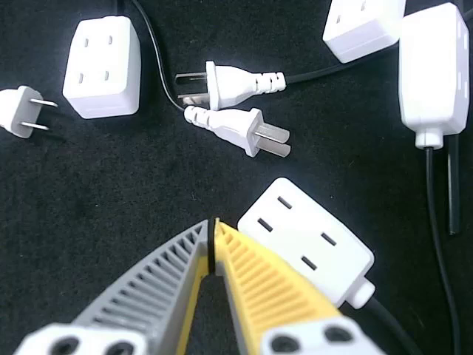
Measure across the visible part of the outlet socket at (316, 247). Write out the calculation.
Actual span ≈ 5.6 cm
Endpoints: (257, 199), (372, 293)
Apparent span = √((372 − 257)² + (293 − 199)²) = 149 px
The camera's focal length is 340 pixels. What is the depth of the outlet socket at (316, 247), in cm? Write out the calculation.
Distance = focal length × actual span ÷ apparent span = 340 × 5.6 ÷ 149 = 12.8 cm
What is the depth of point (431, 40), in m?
0.139
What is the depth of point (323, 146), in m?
0.161
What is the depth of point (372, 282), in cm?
14.4
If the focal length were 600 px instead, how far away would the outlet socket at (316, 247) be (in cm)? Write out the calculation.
Distance = focal length × actual span ÷ apparent span = 600 × 5.6 ÷ 149 = 22.6 cm
